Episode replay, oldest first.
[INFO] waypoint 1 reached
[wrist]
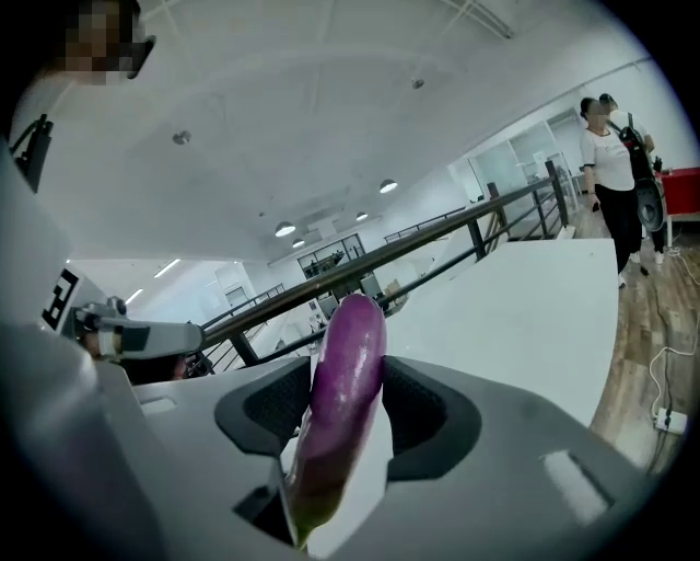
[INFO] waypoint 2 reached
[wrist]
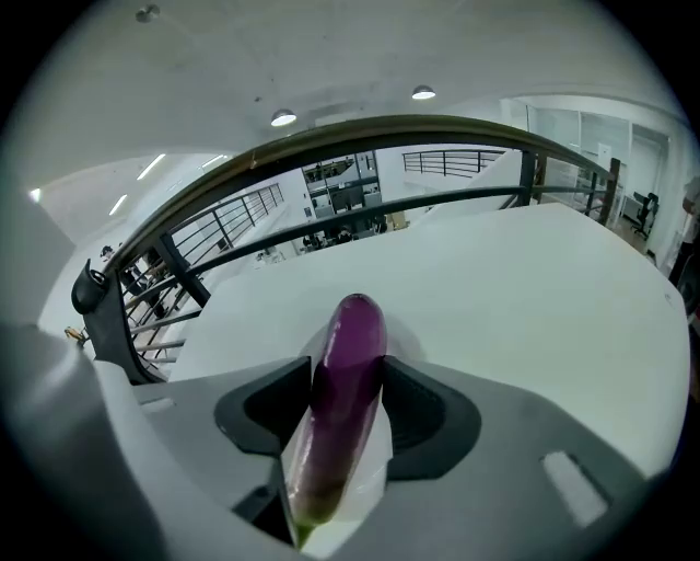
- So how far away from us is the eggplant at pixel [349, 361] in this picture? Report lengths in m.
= 0.097
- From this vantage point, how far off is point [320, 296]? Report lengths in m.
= 0.237
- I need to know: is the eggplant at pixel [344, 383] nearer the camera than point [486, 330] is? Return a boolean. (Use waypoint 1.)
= True
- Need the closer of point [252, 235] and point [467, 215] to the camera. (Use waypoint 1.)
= point [467, 215]
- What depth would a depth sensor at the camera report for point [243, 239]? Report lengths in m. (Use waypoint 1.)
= 4.701
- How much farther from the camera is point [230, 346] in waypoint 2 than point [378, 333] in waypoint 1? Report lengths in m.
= 0.083
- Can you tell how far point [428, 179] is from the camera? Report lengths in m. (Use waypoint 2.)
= 5.148
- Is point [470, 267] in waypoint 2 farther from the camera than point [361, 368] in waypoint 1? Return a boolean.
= True
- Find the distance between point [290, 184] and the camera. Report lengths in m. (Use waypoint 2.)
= 5.988
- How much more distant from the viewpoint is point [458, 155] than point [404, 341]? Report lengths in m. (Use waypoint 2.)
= 3.461
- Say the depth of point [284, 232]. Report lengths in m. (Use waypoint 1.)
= 3.848
